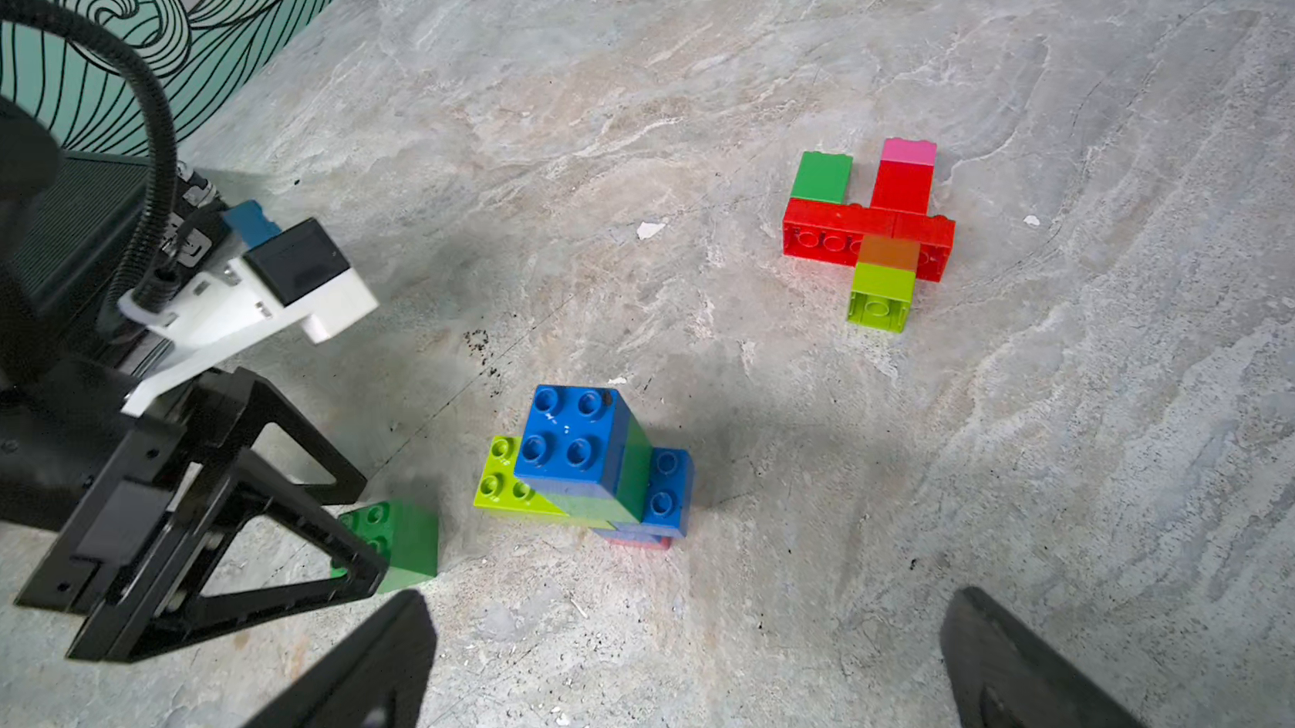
I'm about to grab the green brick at pixel x=880, y=286. How wide is it?
roughly 0.033 metres

At what distance from the camera does the green brick at pixel x=880, y=286 appear?
roughly 0.294 metres

The blue brick at pixel x=669, y=489 — depth?
roughly 0.226 metres

